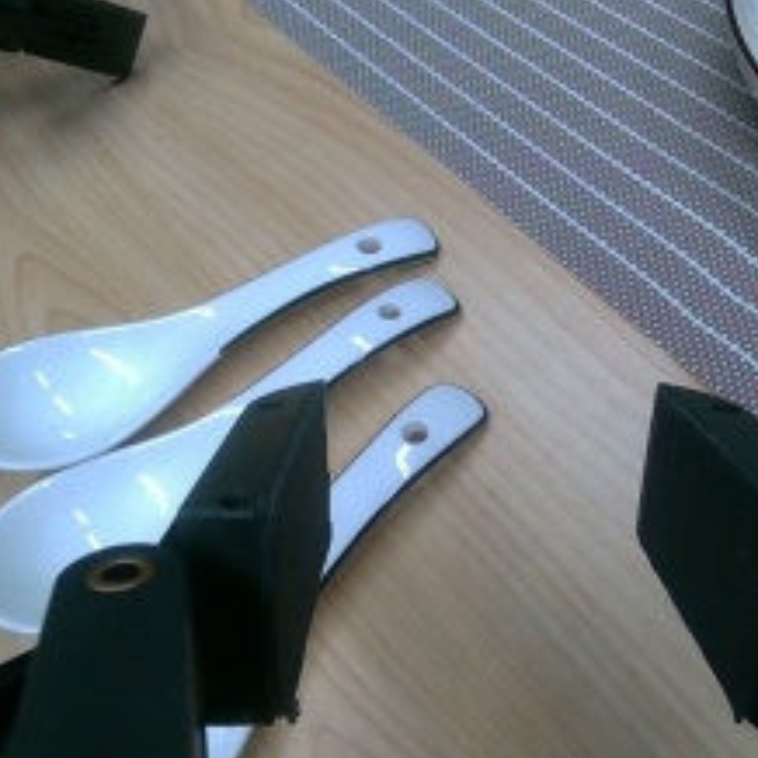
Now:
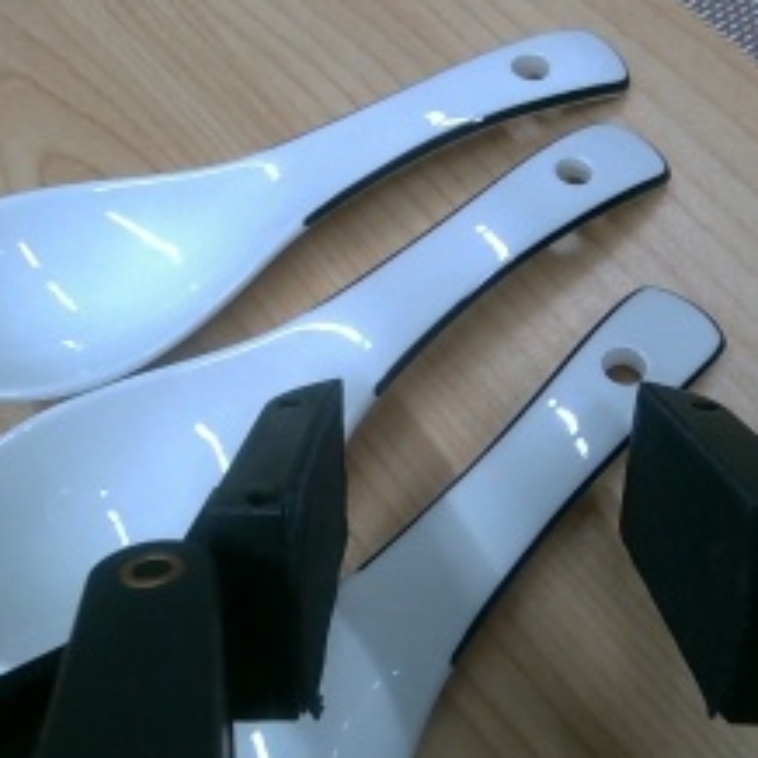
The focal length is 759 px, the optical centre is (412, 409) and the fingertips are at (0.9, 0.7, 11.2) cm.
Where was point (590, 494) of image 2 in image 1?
[399, 514]
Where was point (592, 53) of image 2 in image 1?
[412, 234]
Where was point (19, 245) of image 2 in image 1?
[35, 372]
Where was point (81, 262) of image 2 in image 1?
[75, 382]
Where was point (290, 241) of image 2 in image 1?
[212, 363]
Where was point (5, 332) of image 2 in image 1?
[24, 427]
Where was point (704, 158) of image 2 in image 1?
[486, 297]
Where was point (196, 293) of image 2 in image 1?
[148, 400]
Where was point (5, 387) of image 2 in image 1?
[22, 462]
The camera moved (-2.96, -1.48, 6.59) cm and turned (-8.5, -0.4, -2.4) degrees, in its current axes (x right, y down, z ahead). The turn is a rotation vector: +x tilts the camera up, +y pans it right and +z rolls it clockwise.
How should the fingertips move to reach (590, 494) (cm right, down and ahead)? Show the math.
In image 1: (399, 514)
Lens distortion: small
Without the rotation = (399, 514) rotated by (8.5, 0.4, 2.4) degrees = (402, 400)
Shift in x = 402 - 590 = -188 px
Pixels from centre = 402 - 412 = -10 px
Depth = (focal length * move right - pixels from centre * move ahead) / shift = (759 * (-2.96) - (-10) * 6.59) / (-188) = (-2246.64 - (-65.9)) / (-188) = -2180.74 / (-188) = 11.6 cm
Right of the camera = (x - centre x) * depth / focal length = (590 - 412) * 11.6 / 759 = 2.7 cm
Down from the camera = (y - centre y) * depth / focal length = (494 - 409) * 11.6 / 759 = 1.3 cm
Offset = (right, down, depth) - fingertips = (2.7, 1.3, 11.6) - (0.9, 0.7, 11.2) = (1.8, 0.6, 0.4) cm
Between the fingers? yes
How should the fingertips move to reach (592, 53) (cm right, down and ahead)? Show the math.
In image 1: (412, 234)
Lens distortion: small
Without the rotation = (412, 234) rotated by (8.5, 0.4, 2.4) degrees = (428, 111)
Shift in x = 428 - 592 = -164 px
Pixels from centre = 428 - 412 = 16 px
Depth = (focal length * move right - pixels from centre * move ahead) / shift = (759 * (-2.96) - 16 * 6.59) / (-164) = (-2246.64 - 105.44) / (-164) = -2352.08 / (-164) = 14.3 cm
Right of the camera = (x - centre x) * depth / focal length = (592 - 412) * 14.3 / 759 = 3.4 cm
Down from the camera = (y - centre y) * depth / focal length = (53 - 409) * 14.3 / 759 = -6.7 cm
Offset = (right, down, depth) - fingertips = (3.4, -6.7, 14.3) - (0.9, 0.7, 11.2) = (2.5, -7.4, 3.1) cm
Between the fingers? no
